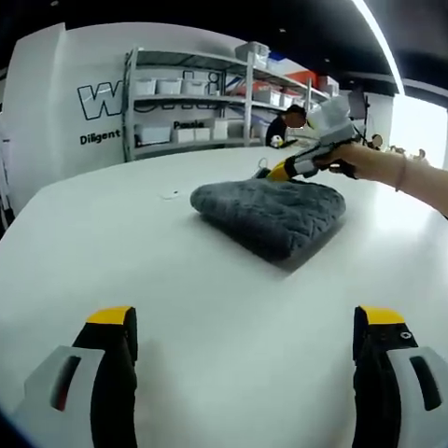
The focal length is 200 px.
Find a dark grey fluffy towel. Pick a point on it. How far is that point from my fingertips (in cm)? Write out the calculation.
Where the fingertips would meet: at (240, 299), depth ~ 12.4 cm
Dark grey fluffy towel: at (273, 218), depth ~ 21.4 cm
Ahead = object depth - fingertip depth = 21.4 - 12.4 = 9.0 cm
Right of the fingertips ~ 3.5 cm
Down from the fingertips ~ -5.5 cm
Distance = sqrt(ahead**2 + right**2 + down**2) = sqrt(9.0**2 + 3.5**2 + (-5.5)**2) = 11.1 cm
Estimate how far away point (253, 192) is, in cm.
27.7
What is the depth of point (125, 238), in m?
0.243
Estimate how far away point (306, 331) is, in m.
0.138
